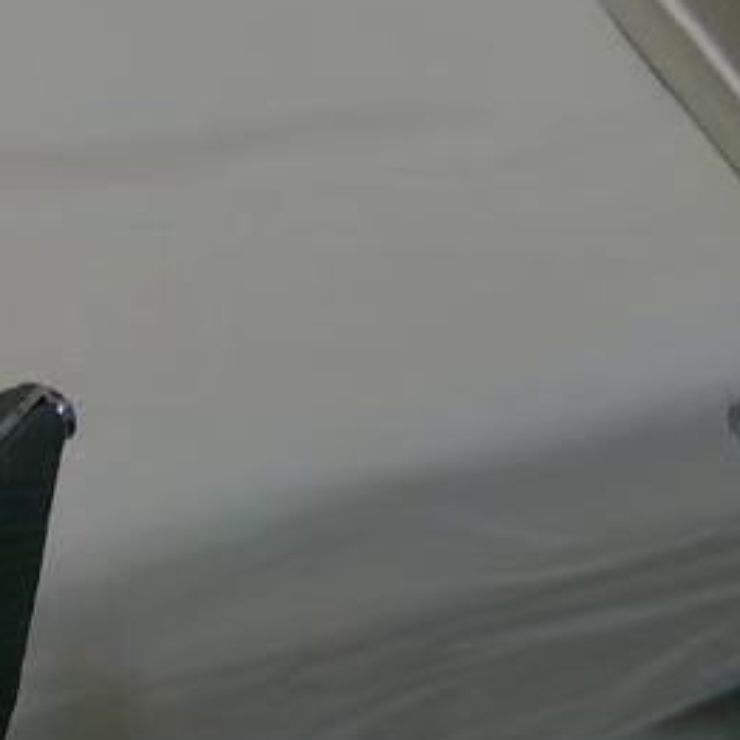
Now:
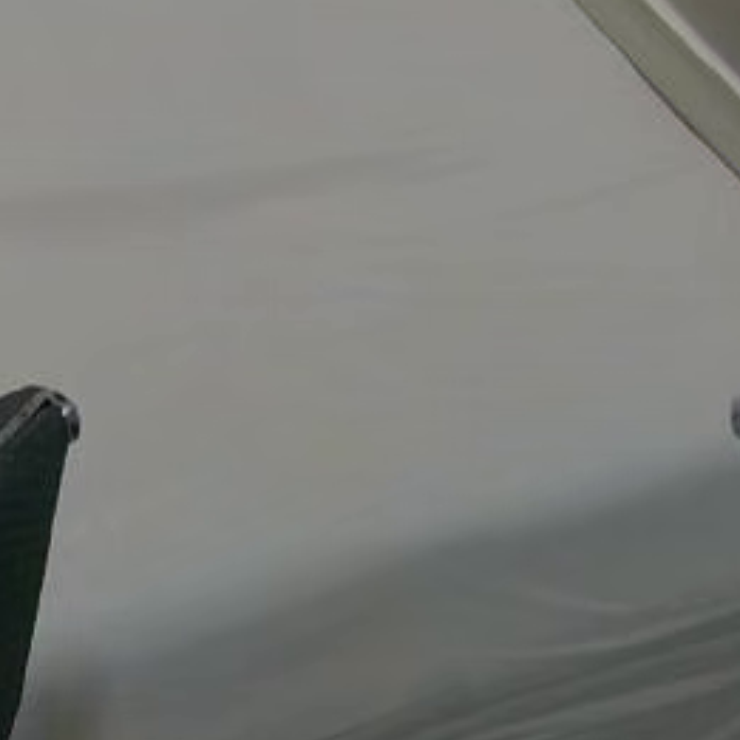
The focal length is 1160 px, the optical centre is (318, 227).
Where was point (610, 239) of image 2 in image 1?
[572, 194]
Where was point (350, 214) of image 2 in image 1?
[324, 165]
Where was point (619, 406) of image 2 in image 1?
[565, 357]
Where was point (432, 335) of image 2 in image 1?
[393, 285]
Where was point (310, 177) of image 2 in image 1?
[289, 128]
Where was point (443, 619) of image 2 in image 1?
[393, 549]
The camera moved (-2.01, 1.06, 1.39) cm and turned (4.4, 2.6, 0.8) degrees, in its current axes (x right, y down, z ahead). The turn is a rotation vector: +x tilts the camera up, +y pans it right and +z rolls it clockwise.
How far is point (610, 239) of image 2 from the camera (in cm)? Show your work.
In image 1: (572, 194)
Lens distortion: small
With the camera's turn undone = (572, 194) rotated by (-4.4, -2.6, -0.8) degrees = (518, 280)
Disparity in x = 518 − 610 = -92 px
Pixels from centre = 518 − 318 = 200 px
Depth = (focal length × move right − pixels from centre × move ahead) ÷ disparity = (1160 × (-2.01) − 200 × 1.39) ÷ (-92) = (-2331.6 − 278) ÷ (-92) = -2609.6 ÷ (-92) = 28.4 cm
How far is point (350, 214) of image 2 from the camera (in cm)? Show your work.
In image 1: (324, 165)
Lens distortion: small
With the camera's turn undone = (324, 165) rotated by (-4.4, -2.6, -0.8) degrees = (271, 254)
Disparity in x = 271 − 350 = -79 px
Pixels from centre = 271 − 318 = -47 px
Depth = (focal length × move right − pixels from centre × move ahead) ÷ disparity = (1160 × (-2.01) − (-47) × 1.39) ÷ (-79) = (-2331.6 − (-65.33)) ÷ (-79) = -2266.27 ÷ (-79) = 28.7 cm
